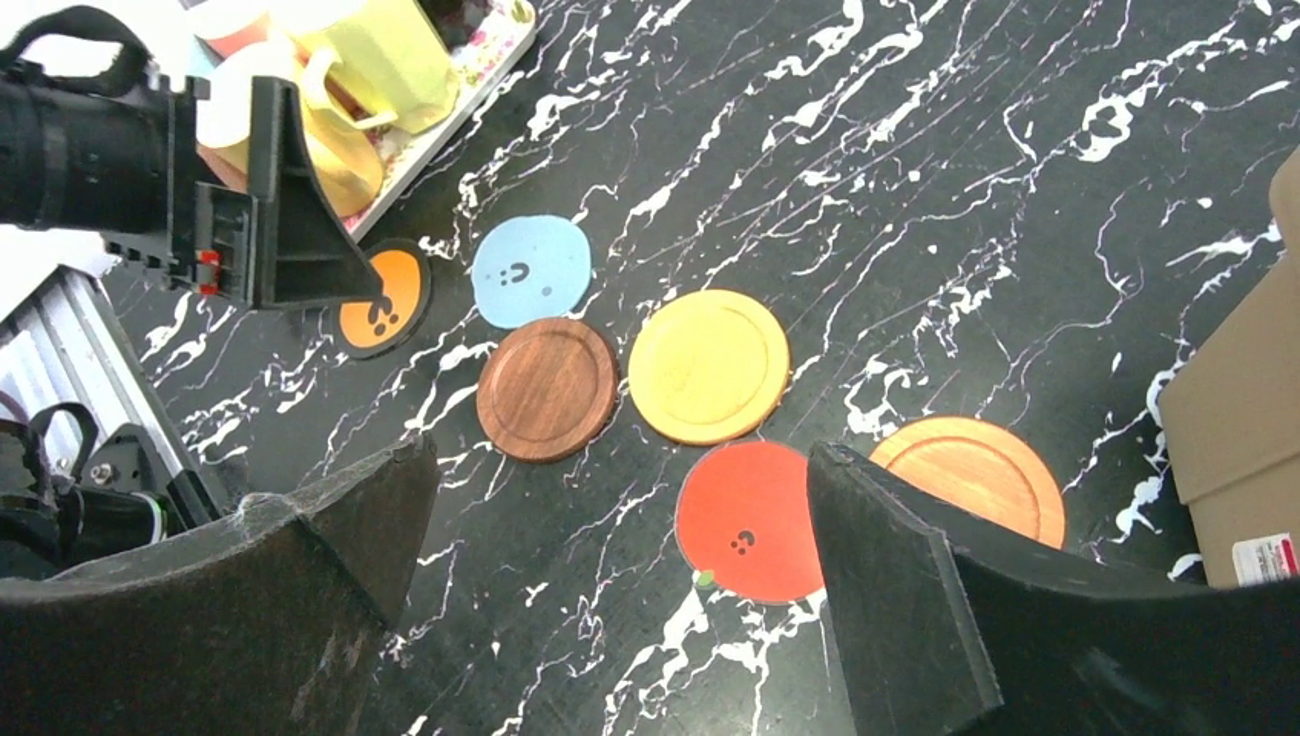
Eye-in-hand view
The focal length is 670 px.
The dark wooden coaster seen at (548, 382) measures 9 cm across.
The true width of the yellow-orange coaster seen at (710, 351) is 9 cm.
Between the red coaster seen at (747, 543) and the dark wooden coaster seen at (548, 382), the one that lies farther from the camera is the dark wooden coaster.
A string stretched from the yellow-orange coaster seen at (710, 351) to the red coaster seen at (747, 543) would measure 10 cm.
